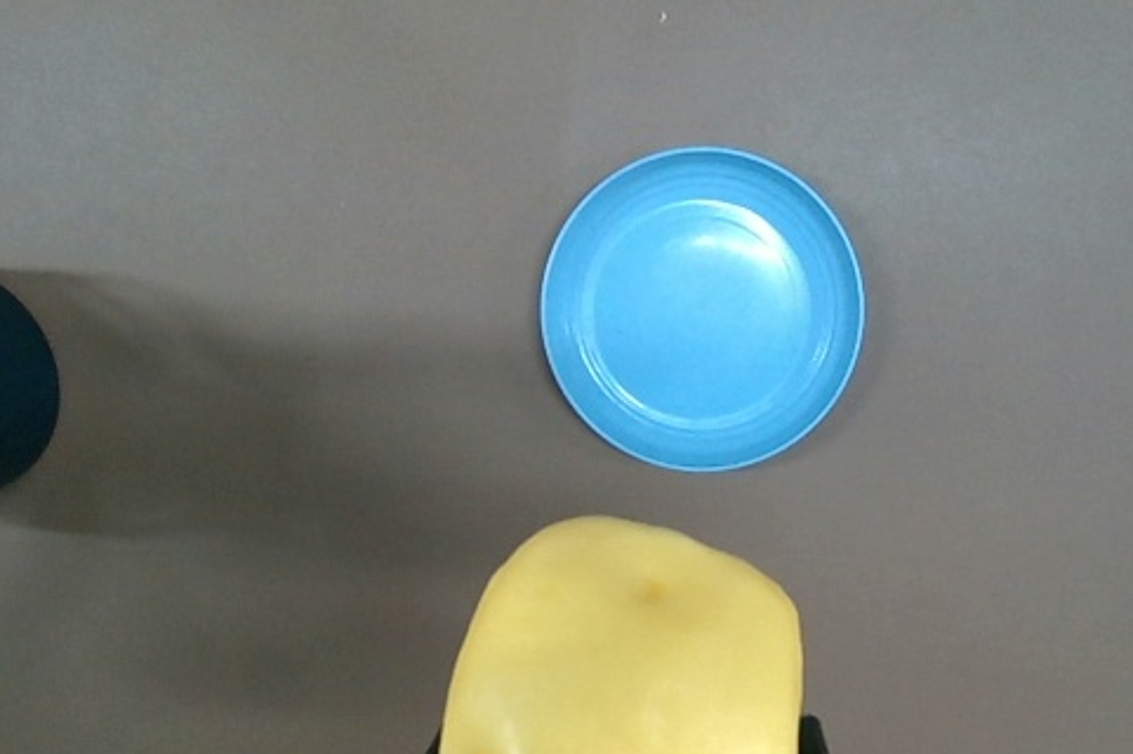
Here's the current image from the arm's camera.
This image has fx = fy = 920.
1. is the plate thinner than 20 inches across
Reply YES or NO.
YES
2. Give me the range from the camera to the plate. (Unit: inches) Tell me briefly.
Estimated at 22.3 inches.
